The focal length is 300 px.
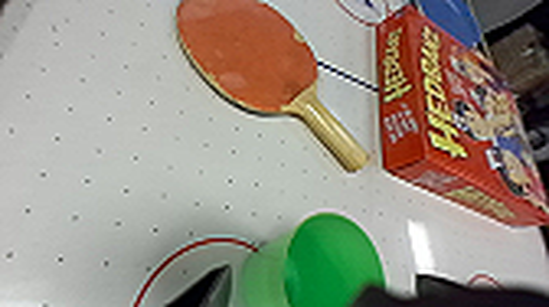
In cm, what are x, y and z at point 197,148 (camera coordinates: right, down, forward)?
(-6.6, -0.4, 25.5)

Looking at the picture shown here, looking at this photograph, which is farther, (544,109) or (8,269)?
(544,109)

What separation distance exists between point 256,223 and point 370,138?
0.638ft

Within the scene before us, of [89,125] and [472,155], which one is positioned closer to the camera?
[89,125]

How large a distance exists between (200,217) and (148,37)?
0.563ft

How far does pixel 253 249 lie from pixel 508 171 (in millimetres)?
372

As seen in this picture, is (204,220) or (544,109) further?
(544,109)

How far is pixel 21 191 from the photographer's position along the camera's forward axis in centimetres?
18.8

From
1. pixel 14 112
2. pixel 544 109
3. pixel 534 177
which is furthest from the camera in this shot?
pixel 544 109

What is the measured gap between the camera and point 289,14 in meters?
0.382

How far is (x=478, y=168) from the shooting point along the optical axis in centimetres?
36.6

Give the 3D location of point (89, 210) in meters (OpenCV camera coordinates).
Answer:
(-0.125, 0.039, 0.201)

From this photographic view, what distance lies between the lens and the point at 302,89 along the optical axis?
1.064 feet

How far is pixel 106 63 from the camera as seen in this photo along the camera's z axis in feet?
0.801

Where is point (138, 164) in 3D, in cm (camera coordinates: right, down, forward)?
(-10.4, 0.9, 22.7)

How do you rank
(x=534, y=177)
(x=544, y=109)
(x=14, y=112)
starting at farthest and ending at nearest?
1. (x=544, y=109)
2. (x=534, y=177)
3. (x=14, y=112)

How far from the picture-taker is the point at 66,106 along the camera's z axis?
0.218 meters

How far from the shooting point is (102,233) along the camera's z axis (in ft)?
0.657

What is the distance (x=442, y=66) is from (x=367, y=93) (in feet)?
0.402

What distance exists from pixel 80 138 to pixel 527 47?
1.927m

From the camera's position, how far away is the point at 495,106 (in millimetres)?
462

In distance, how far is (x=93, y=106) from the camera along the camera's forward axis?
227 millimetres

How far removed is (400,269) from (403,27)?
328mm
